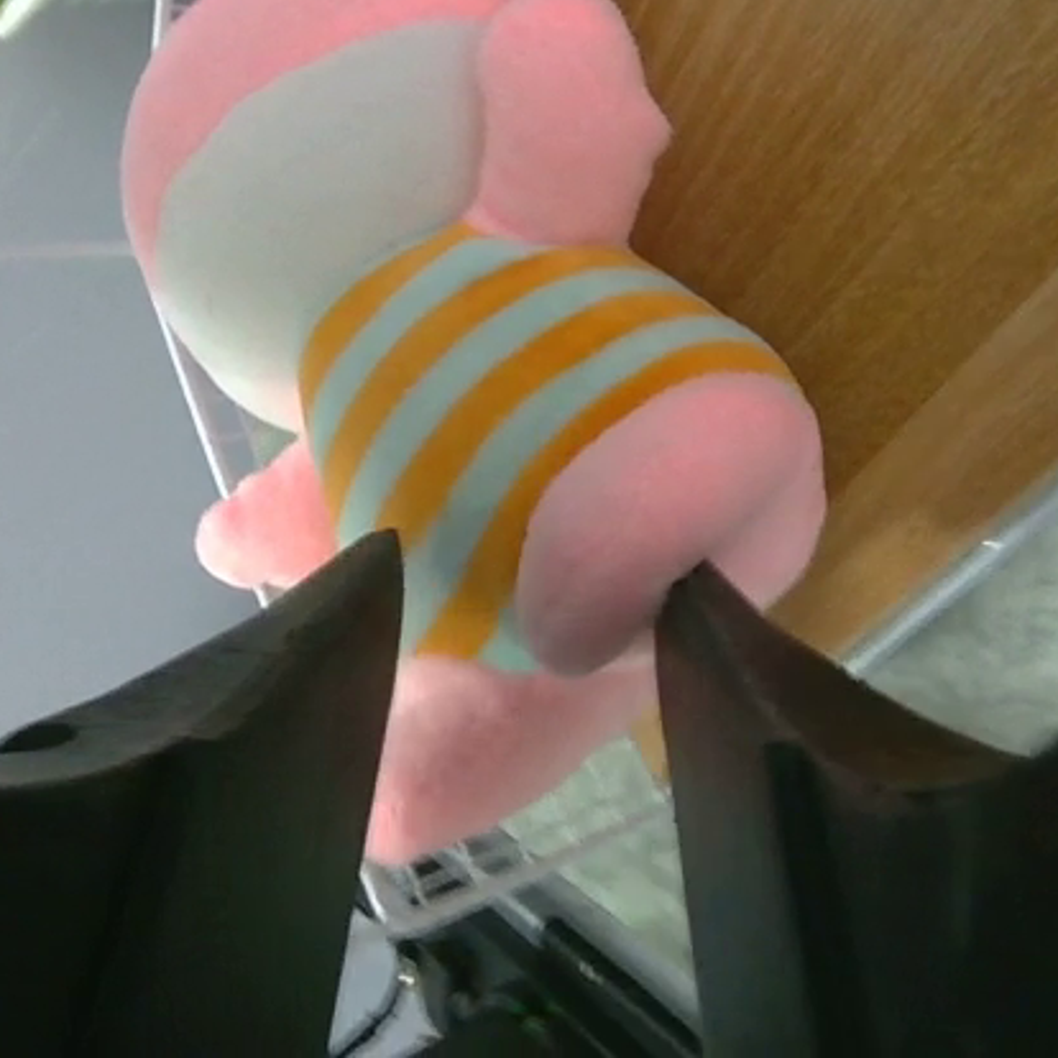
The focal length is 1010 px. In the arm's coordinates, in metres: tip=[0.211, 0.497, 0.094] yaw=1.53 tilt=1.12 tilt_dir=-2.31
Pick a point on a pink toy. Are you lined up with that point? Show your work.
Pink toy: at (463, 343)
Spot straight below the gripper: (523, 563)
Error right in the image ≈ -0.017 m
Error up in the image ≈ 0.031 m
Image right, in the arm's axes = (cos(yaw), sin(yaw)) = (cos(1.53), sin(1.53)) = (0.041, 0.999)
Image up, in the arm's axes = (-sin(yaw), cos(yaw)) = (-0.999, 0.041)
Move = error right × image right + error up × image up = -0.017 × (0.041, 0.999) + 0.031 × (-0.999, 0.041) = (-0.032, -0.016) m
New position = tip + move = (0.211, 0.497) + (-0.032, -0.016) = (0.179, 0.481) m
Distance to move = √((-0.032)² + (-0.016)²) = 0.036 m
Lined up (within 0.02 m)? 0.036 ≥ 0.02, so no
